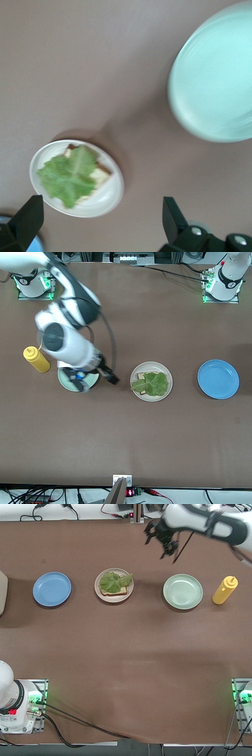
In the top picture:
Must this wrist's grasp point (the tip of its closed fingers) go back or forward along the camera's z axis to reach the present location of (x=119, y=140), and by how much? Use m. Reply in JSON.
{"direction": "forward", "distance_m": 0.240}

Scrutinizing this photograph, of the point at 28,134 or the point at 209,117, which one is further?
the point at 28,134

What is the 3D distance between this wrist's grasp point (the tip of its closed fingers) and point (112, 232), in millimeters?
400

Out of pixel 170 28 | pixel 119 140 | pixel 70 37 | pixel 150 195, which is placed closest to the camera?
pixel 170 28

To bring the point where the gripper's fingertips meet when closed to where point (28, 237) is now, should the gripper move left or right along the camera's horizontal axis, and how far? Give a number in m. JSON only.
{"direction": "left", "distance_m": 0.043}

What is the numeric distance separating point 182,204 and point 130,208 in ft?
0.38

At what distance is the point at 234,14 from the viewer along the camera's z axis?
295 millimetres

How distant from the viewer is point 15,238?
0.10m

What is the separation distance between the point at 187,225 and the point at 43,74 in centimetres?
34.9

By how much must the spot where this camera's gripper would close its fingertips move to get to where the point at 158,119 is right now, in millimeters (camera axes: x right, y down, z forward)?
(76, -72, 212)

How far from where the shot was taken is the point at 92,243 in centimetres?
53.1

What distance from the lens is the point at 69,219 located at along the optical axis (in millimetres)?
506

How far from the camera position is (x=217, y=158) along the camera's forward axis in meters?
0.39

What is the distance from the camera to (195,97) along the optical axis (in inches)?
13.64

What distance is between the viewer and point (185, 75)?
332 mm

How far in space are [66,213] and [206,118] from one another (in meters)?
0.37

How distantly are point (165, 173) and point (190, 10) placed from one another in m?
0.29

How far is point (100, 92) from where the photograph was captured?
369 mm

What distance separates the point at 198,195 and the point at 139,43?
0.33 meters

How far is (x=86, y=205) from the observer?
463 millimetres

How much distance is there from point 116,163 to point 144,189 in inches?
3.42

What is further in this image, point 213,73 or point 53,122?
point 53,122

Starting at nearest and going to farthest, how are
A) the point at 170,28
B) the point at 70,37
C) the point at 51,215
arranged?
the point at 170,28 < the point at 70,37 < the point at 51,215

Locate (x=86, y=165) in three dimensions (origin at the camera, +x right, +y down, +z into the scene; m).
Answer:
(-0.080, 0.080, 0.406)

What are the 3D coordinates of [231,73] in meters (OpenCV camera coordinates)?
(0.167, -0.084, 0.328)

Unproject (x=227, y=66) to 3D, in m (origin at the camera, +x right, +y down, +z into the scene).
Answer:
(0.161, -0.093, 0.324)

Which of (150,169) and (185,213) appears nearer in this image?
(150,169)
